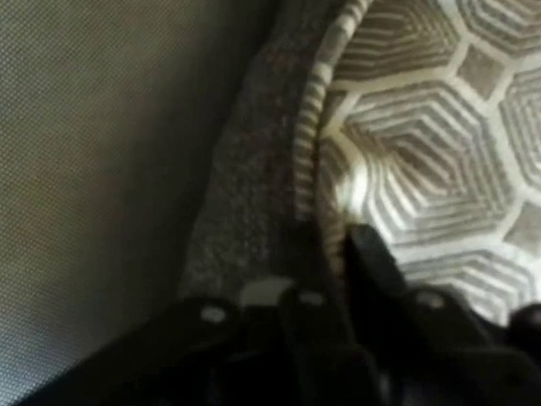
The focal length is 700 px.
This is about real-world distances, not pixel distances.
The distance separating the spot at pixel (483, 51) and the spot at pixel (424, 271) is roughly 2.6 inches.
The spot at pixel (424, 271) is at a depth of 7.1 inches.
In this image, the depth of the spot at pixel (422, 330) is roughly 4.8 inches.
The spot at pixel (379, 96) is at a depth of 7.4 inches.
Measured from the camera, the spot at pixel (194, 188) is 10.5 inches away.
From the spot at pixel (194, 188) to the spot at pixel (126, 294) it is 1.9 inches.
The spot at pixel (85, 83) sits 9.0 inches from the camera.
